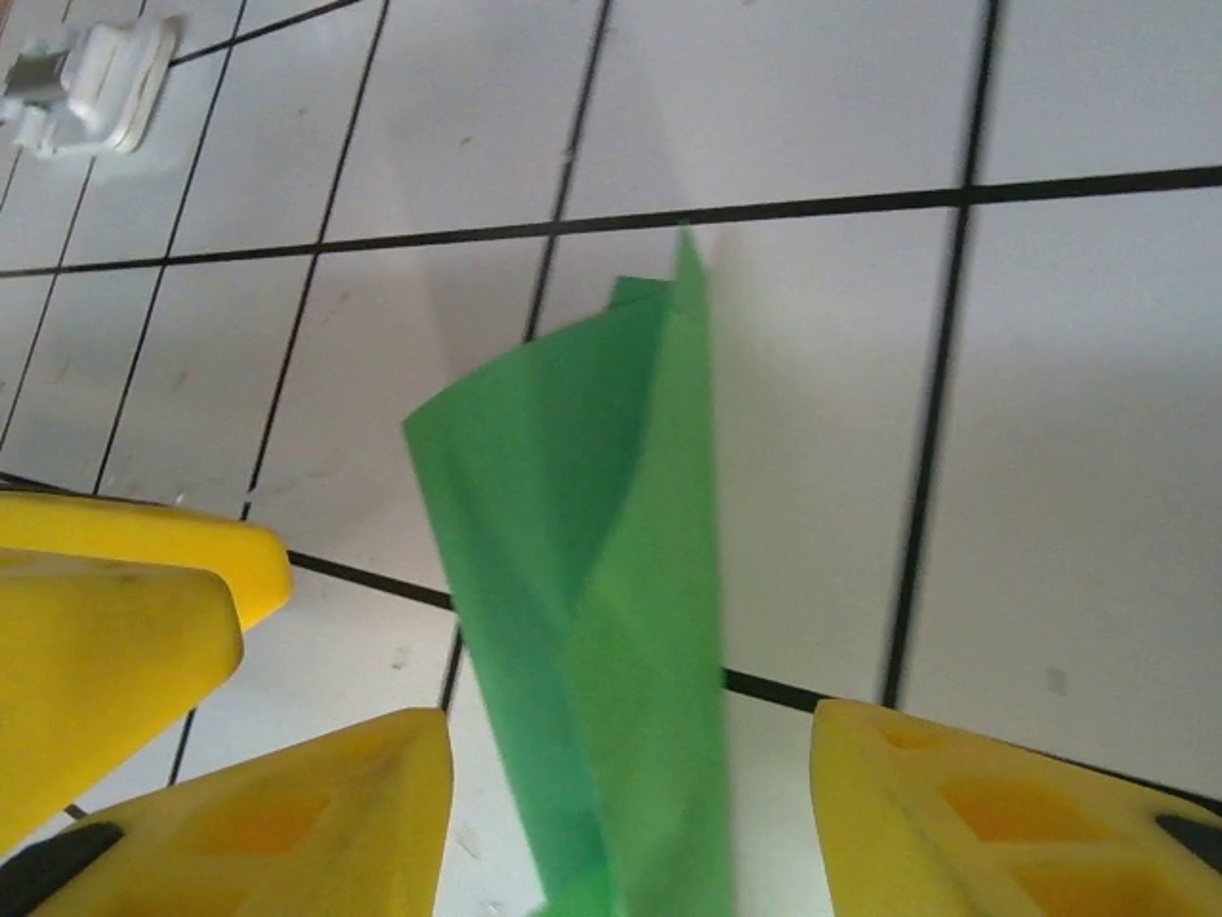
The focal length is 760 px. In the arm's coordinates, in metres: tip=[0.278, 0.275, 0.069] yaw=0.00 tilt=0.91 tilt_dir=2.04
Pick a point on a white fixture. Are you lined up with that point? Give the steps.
White fixture: pixel (86, 86)
Going straight down, the gripper lands at: (785, 732)
Offset right in the picture ≈ -0.284 m
Offset up in the picture ≈ 0.272 m
Picture right, in the arm's axes = (cos(yaw), sin(yaw)) = (cos(0.00), sin(0.00)) = (1.000, 0.000)
Picture up, in the arm's axes = (-sin(yaw), cos(yaw)) = (0.000, 1.000)
Move = offset right · picture right + offset up · picture up = -0.284 · (1.000, 0.000) + 0.272 · (0.000, 1.000) = (-0.284, 0.272) m
Target = tip + move = (0.278, 0.275) + (-0.284, 0.272) = (-0.006, 0.547) m
Distance to move = √((-0.284)² + 0.272²) = 0.393 m
Lined up (within 0.02 m)? 0.393 ≥ 0.02, so no
